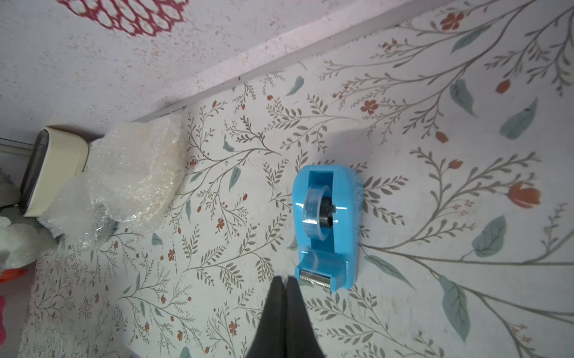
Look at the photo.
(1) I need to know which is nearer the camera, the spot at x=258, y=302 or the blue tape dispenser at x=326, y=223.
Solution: blue tape dispenser at x=326, y=223
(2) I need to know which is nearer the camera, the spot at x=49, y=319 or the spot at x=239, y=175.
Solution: spot at x=239, y=175
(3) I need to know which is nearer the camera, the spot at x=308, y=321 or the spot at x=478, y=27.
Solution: spot at x=308, y=321
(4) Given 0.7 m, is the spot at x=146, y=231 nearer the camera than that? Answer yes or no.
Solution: yes
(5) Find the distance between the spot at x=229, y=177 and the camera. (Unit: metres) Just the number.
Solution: 0.273
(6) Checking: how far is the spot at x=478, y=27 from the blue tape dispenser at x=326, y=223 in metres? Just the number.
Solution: 0.199
